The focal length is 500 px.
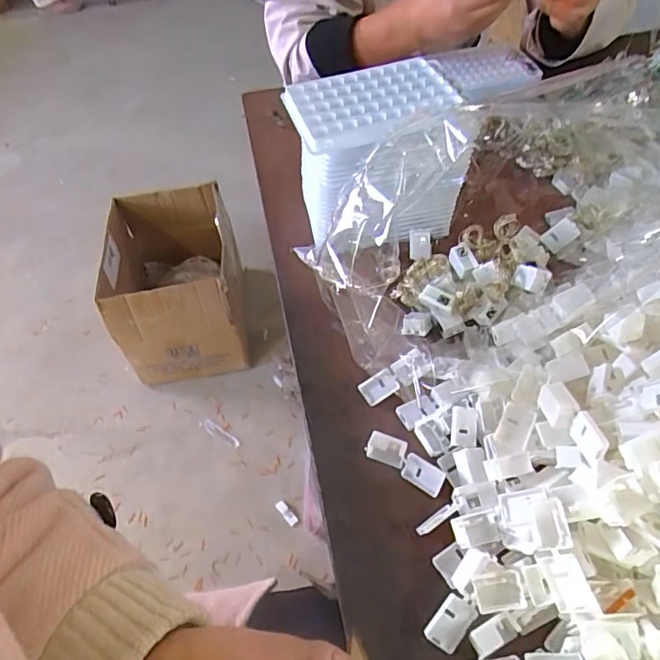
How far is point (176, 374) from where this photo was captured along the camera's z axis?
121.5 centimetres

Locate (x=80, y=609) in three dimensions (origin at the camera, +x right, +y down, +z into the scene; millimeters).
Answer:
(-121, 135, 242)

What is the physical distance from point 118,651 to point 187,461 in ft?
3.04

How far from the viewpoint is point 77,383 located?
1.29 meters

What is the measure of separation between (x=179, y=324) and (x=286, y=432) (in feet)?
1.11

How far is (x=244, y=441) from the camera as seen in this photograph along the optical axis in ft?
3.74

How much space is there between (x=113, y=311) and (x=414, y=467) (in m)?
0.89

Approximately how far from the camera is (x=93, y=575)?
0.26 meters

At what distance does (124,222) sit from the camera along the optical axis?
4.236 feet

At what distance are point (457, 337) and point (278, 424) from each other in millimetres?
809

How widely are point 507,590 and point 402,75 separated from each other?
37.4 centimetres

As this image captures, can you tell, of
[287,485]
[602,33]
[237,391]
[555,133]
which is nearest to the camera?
[555,133]

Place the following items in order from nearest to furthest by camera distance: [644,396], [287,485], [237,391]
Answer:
[644,396]
[287,485]
[237,391]

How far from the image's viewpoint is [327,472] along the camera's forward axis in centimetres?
34.9

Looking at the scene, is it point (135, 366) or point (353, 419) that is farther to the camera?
point (135, 366)

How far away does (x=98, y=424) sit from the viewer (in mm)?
1204

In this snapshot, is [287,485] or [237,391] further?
[237,391]

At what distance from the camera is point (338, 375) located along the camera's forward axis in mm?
395

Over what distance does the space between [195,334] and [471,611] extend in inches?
36.73

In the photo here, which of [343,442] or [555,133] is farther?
[555,133]

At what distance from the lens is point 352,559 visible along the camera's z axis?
31.4 centimetres

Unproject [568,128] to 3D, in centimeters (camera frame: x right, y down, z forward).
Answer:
(24.3, -20.5, 51.1)

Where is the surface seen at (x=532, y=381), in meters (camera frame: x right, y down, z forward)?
(0.134, 0.034, 0.333)
